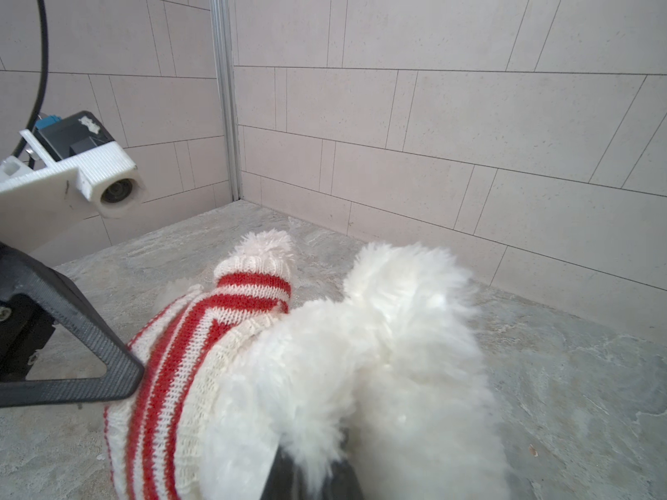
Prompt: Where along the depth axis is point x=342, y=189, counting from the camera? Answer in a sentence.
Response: Point x=342, y=189 sits about 71.3 cm away.

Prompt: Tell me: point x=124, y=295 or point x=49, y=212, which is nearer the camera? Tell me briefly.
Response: Should be point x=49, y=212.

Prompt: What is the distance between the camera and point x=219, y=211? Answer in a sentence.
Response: That's 76.9 cm.

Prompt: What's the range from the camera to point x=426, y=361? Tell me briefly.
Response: Somewhere near 8.7 cm.

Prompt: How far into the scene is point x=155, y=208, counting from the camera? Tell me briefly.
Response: Maybe 70.2 cm.

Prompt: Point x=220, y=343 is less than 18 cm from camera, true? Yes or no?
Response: yes

